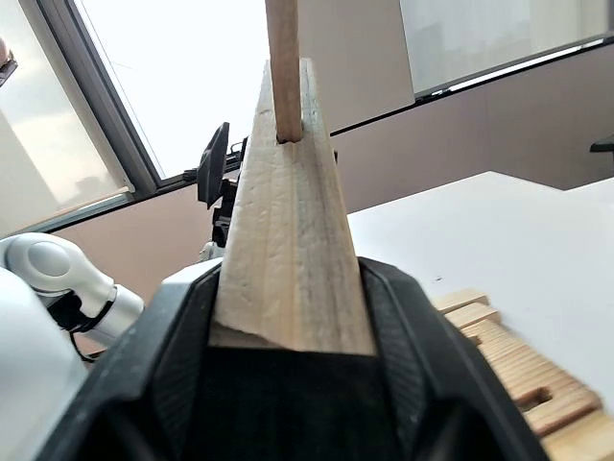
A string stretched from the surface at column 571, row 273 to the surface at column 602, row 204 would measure 0.250 m.
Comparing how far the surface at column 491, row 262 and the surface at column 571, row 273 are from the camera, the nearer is the surface at column 571, row 273.
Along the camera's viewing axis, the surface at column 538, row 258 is 0.472 m out.
